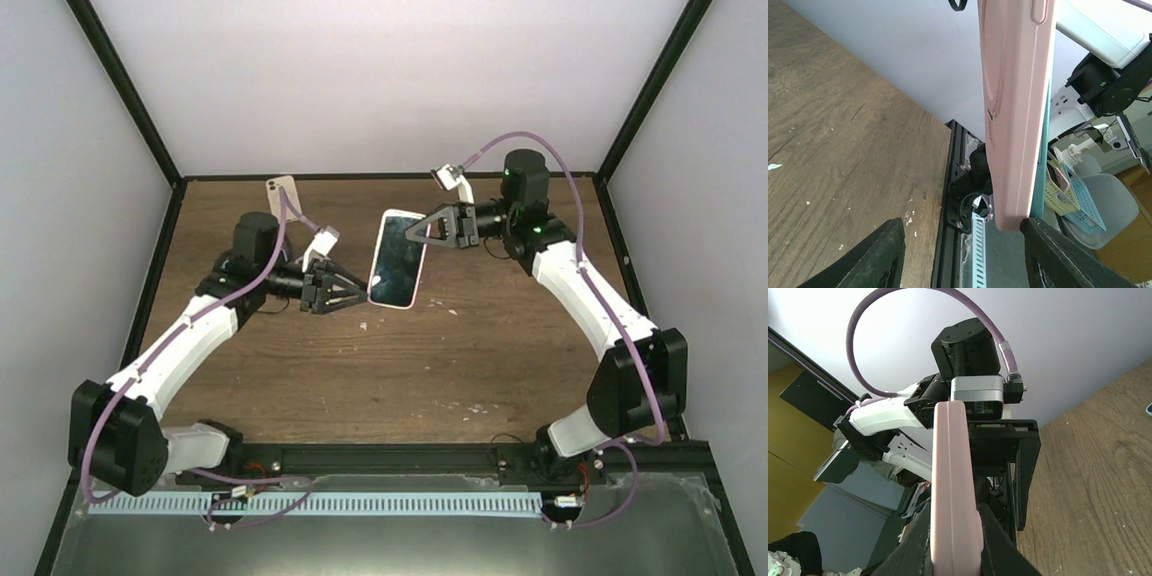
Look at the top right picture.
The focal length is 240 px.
> How far is it from the fingertips to the pink case seen at column 1014, row 108?
approx. 5.4 cm
